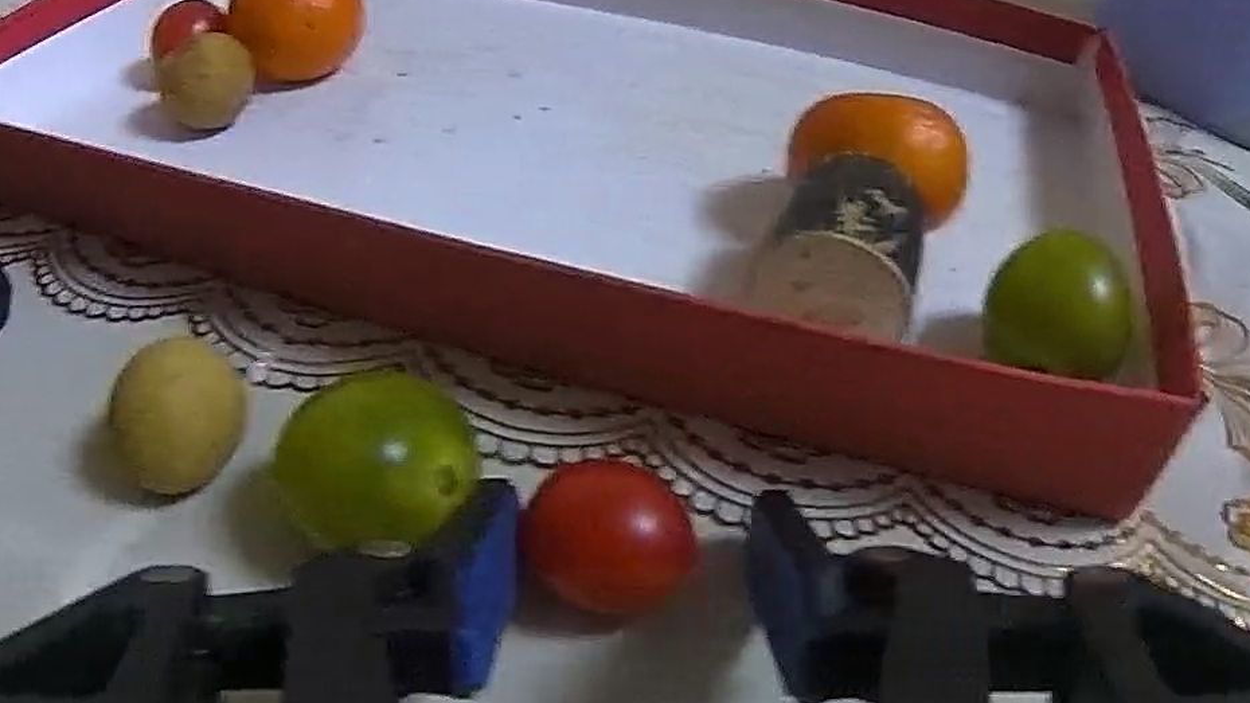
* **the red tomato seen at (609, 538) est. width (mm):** 26
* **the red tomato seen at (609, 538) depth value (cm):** 14.7
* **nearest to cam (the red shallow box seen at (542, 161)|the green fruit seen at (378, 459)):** green fruit
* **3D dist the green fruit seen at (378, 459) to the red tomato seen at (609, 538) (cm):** 3.7
